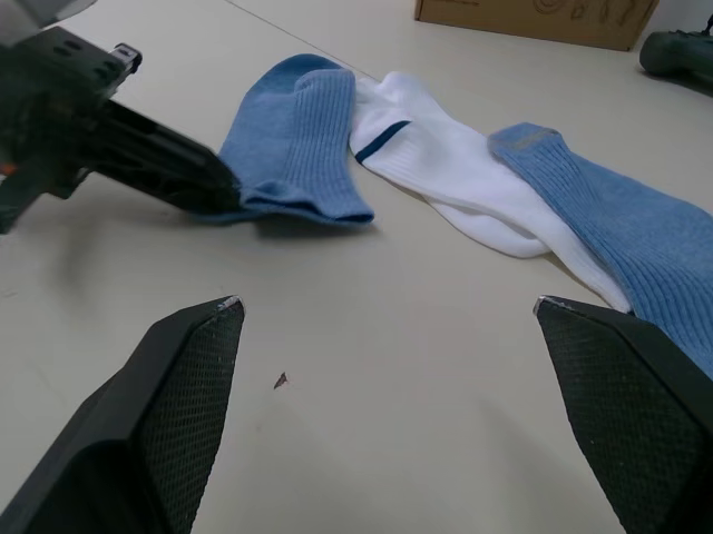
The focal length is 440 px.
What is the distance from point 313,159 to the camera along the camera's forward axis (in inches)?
9.25

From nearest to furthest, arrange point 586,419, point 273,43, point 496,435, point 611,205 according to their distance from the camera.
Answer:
1. point 586,419
2. point 496,435
3. point 611,205
4. point 273,43

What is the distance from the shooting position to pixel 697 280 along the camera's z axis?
199mm

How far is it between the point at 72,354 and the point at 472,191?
19.8cm

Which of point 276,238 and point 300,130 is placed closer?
point 276,238

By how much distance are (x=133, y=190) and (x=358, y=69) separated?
8.62 inches

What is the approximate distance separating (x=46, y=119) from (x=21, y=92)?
0.037 ft

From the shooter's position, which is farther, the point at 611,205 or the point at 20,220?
the point at 611,205

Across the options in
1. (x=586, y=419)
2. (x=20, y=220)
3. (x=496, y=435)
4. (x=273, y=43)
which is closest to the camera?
(x=586, y=419)

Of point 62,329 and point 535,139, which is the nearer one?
point 62,329

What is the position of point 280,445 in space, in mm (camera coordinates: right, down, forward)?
(-22, 54, 130)

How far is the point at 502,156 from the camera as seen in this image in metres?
0.262

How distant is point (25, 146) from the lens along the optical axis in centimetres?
16.0

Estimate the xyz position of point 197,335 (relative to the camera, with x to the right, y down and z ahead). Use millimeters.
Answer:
(-27, 12, 74)

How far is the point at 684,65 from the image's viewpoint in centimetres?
42.1

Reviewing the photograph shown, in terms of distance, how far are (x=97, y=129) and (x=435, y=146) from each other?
178 millimetres

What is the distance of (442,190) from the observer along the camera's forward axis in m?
0.239

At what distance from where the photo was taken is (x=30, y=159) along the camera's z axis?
0.538 feet

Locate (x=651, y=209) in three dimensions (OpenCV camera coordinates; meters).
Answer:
(0.163, -0.032, 0.237)

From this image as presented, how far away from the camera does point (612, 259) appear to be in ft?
0.674

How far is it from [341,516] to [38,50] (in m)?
0.187

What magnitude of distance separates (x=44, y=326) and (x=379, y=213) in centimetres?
15.1

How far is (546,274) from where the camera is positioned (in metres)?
0.208
